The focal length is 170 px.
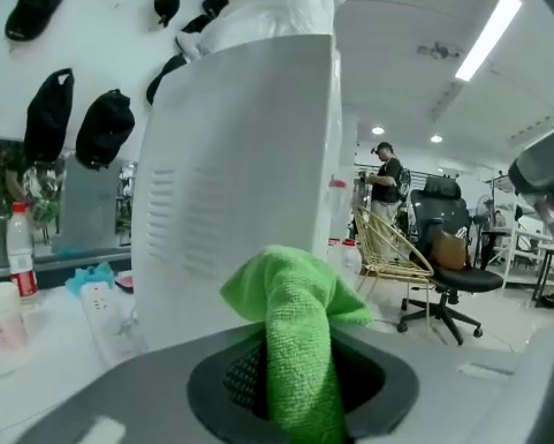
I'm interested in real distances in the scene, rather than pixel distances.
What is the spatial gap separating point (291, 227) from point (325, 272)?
0.057 meters

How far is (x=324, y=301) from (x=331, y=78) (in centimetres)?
20.0

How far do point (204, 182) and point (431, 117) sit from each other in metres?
4.045

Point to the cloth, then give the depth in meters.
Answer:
(302,343), 0.070 meters

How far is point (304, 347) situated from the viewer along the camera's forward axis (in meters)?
0.068

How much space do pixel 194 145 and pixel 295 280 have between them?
181 mm

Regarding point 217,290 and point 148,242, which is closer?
point 217,290

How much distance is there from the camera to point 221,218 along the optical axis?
0.558 feet

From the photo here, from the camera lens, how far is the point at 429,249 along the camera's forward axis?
0.891 meters

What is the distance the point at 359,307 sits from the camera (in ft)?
0.320

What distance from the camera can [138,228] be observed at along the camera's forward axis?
0.221 m

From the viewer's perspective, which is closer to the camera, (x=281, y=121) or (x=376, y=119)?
(x=281, y=121)

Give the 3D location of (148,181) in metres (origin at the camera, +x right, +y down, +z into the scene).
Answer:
(-0.177, -0.056, 0.212)

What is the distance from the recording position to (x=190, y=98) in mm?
191

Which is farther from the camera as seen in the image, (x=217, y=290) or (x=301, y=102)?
(x=217, y=290)

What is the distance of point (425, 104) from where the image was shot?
2.021 m

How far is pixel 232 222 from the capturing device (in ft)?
0.544

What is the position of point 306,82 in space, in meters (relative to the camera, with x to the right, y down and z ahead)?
(0.026, -0.140, 0.147)

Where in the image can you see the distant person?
[387,175]
